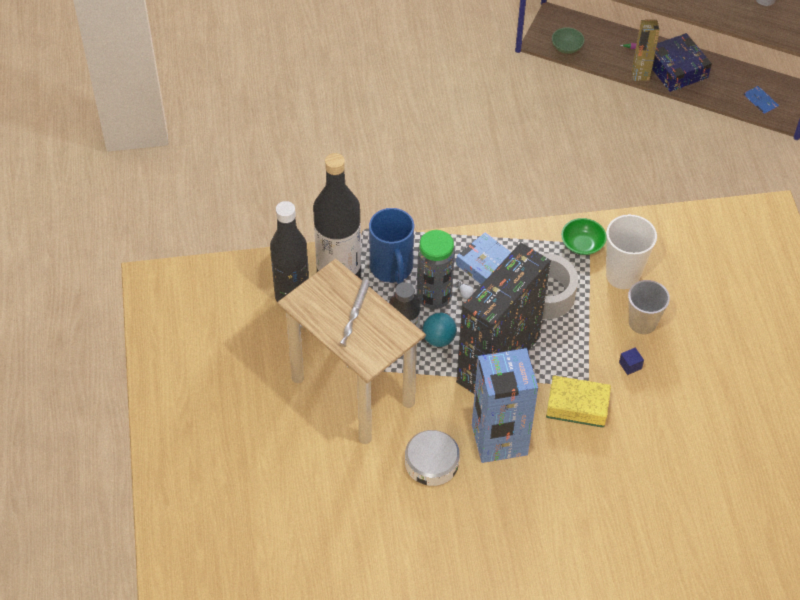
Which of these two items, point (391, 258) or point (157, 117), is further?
point (157, 117)

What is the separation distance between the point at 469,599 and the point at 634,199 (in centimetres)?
187.0

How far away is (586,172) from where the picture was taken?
398.5cm

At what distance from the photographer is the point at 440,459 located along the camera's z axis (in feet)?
7.78

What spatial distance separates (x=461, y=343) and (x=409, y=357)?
9.7cm

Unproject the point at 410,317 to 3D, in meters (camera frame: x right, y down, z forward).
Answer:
(0.017, 0.028, 2.460)

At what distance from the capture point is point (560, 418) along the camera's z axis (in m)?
2.45

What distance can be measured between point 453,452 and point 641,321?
0.40 meters

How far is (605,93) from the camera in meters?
4.15

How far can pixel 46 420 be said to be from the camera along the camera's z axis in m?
3.54

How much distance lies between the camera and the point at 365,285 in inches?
92.00

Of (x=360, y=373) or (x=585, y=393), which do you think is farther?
(x=585, y=393)

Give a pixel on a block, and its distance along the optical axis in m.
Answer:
(631, 361), 2.488 m

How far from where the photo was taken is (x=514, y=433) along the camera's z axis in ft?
7.71

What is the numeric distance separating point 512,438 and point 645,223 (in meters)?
0.46

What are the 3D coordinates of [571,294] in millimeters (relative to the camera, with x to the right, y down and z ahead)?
(284, -9, 2539)

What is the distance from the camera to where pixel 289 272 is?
249.2 centimetres

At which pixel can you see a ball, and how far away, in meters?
(439, 329), 2.491 meters

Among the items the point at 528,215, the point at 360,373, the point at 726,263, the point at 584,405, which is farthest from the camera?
the point at 528,215
